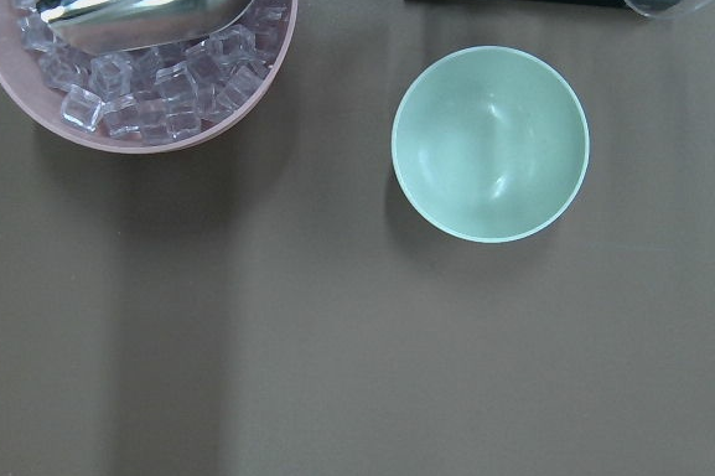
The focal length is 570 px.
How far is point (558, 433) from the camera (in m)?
0.442
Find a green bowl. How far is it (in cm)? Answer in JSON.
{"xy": [490, 143], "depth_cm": 44.1}
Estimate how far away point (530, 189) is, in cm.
42.4
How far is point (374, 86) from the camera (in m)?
0.450
